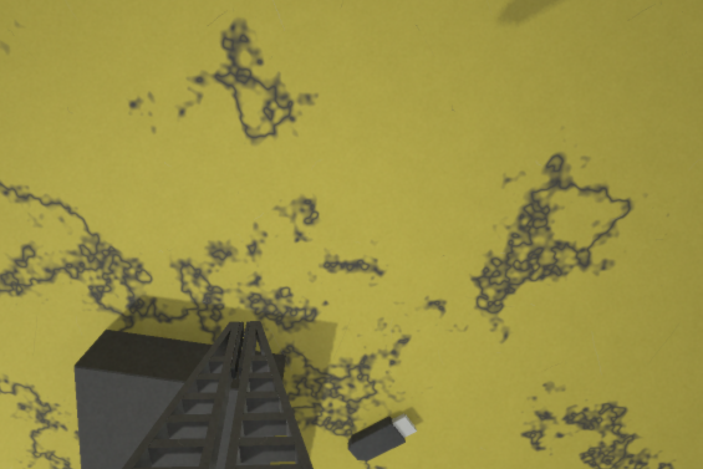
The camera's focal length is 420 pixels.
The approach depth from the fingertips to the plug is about 9.7 cm.
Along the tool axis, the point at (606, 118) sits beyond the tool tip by 12.1 cm.
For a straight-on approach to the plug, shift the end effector 7.5 cm right and 17.1 cm down.
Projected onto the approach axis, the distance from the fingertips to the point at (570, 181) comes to 11.9 cm.
